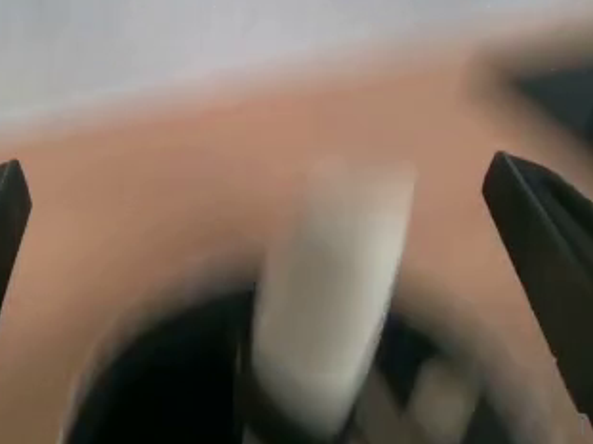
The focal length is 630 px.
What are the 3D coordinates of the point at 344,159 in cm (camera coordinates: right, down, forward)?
(4.4, -6.2, 61.0)

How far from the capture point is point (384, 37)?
75.9cm

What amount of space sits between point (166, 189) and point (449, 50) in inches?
16.59

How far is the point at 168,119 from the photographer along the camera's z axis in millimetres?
634

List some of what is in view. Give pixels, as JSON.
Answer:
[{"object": "utensil", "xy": [330, 313]}]

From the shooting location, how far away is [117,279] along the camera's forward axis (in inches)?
18.34

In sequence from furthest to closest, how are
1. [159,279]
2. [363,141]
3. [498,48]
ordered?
[498,48], [363,141], [159,279]

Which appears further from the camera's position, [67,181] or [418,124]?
[418,124]

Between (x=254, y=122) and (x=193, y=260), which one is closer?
(x=193, y=260)

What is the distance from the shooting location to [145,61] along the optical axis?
653 millimetres

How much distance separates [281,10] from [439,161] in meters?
0.240

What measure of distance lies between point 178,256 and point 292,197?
124mm

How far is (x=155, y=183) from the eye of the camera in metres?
0.556

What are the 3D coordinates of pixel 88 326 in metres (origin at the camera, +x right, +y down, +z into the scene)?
(-0.150, 0.076, 0.430)

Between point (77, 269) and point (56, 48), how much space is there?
0.875 feet

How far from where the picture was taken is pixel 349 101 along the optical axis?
689 millimetres

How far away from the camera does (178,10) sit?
0.627m

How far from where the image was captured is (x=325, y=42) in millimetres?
730
